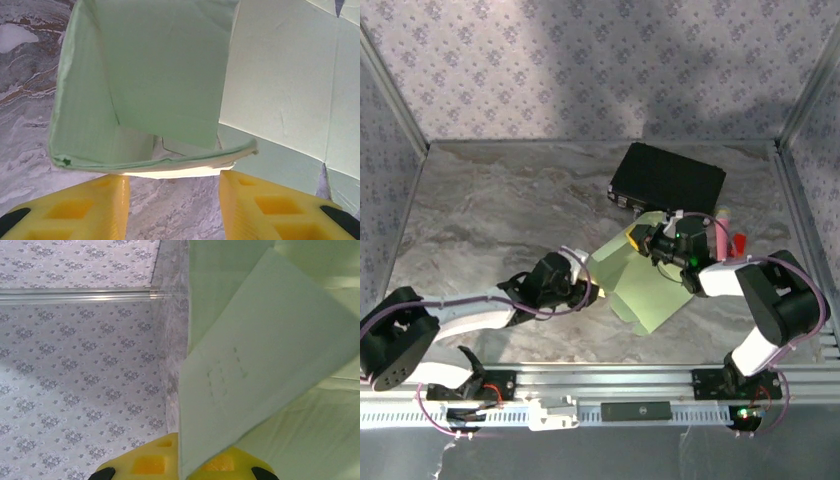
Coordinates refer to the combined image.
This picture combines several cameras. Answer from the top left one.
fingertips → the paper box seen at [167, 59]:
0.051 m
